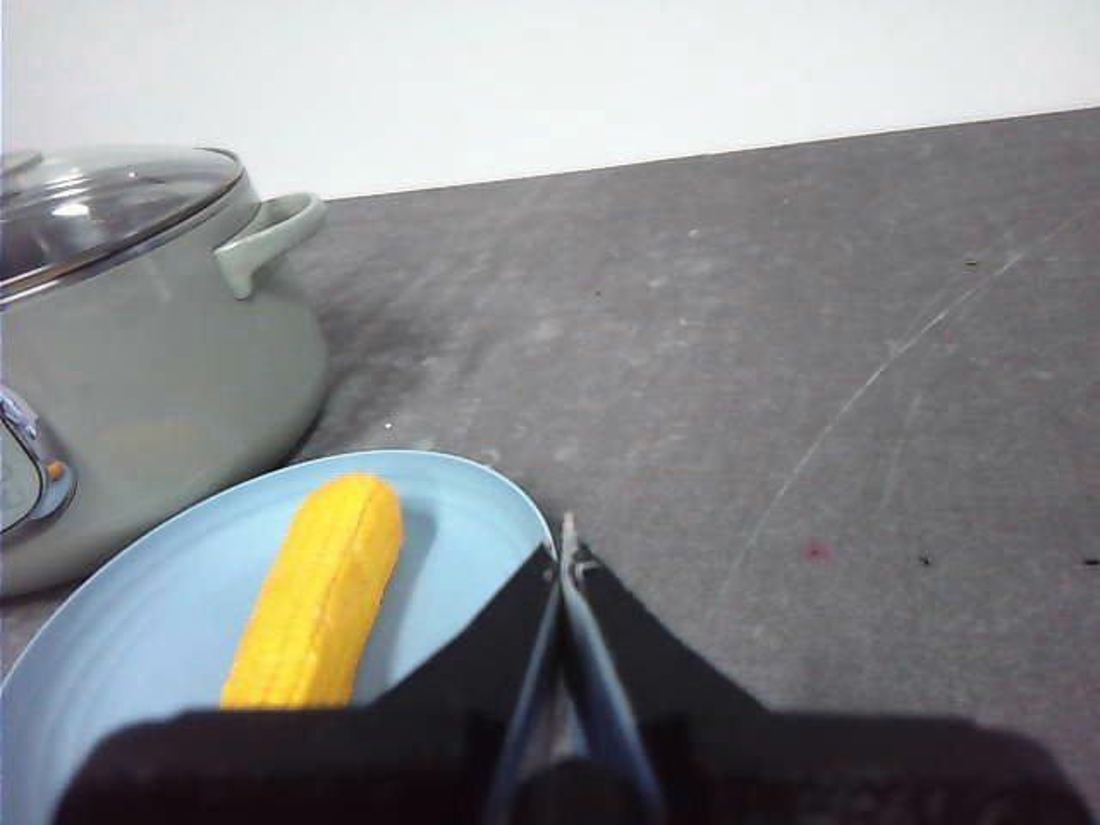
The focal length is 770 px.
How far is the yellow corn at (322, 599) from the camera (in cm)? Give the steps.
Actual size ≈ 4.1 cm
Endpoints: (265, 580), (375, 617)
Size in pixels = √((375 - 265)² + (617 - 580)²) = 116 px
Depth = focal length · actual size / size in pixels = 770 · 4.1 / 116 = 27.2 cm
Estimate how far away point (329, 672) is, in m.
0.249
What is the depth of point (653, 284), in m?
0.515
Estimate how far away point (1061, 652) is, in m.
0.237
